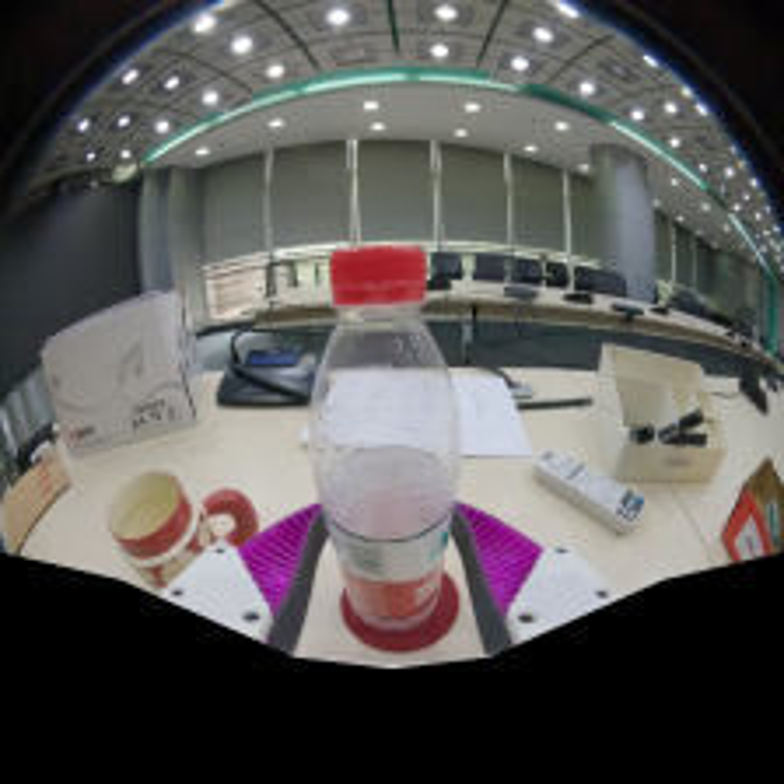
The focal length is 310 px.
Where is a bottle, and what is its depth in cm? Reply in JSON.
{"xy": [386, 425], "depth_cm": 9.9}
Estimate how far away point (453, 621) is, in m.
0.171
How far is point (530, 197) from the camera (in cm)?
432.5
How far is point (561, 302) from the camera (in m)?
1.506
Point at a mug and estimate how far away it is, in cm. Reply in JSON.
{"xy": [152, 519], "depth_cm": 14.0}
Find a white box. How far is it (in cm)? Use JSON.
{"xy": [631, 386], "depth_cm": 31.6}
